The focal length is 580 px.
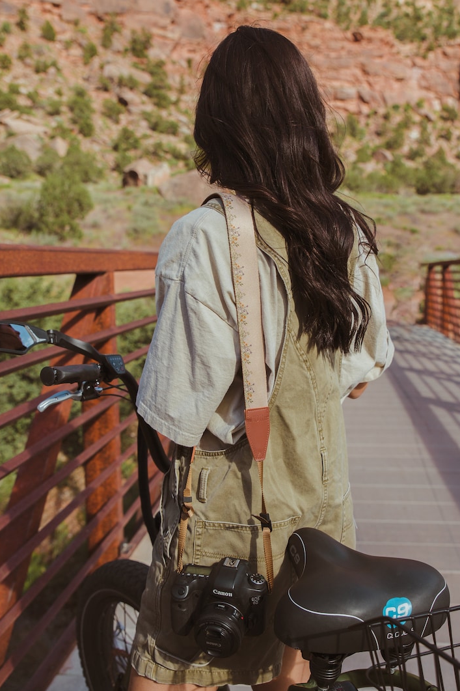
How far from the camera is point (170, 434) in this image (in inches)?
40.2

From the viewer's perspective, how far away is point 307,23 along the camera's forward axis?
61.5 meters

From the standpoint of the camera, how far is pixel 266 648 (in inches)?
44.2

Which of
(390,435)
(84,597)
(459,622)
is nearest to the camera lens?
(84,597)

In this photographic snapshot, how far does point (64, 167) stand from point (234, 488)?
119 ft

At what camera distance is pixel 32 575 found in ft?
17.1

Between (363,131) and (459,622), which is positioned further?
(363,131)

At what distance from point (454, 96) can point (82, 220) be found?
4926 cm

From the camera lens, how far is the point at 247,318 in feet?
3.31

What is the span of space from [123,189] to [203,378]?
3354 cm

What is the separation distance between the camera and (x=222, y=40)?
1153mm

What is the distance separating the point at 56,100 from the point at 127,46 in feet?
40.7

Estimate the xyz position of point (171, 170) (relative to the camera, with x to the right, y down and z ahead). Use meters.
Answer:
(-4.26, -12.76, 42.69)

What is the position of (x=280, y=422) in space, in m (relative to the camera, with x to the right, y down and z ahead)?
(0.10, 0.14, 1.09)

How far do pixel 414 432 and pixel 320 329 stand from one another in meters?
3.54

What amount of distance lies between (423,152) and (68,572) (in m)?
54.4

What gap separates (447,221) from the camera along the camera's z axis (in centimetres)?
2712

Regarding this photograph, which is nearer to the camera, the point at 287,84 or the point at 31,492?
the point at 287,84

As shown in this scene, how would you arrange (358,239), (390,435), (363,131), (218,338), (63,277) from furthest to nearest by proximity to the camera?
1. (363,131)
2. (63,277)
3. (390,435)
4. (358,239)
5. (218,338)

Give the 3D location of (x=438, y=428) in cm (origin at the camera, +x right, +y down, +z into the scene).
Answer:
(158, 62, 439)

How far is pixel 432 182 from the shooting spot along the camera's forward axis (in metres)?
40.0

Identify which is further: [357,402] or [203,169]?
[357,402]

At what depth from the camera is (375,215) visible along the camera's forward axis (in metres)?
26.8
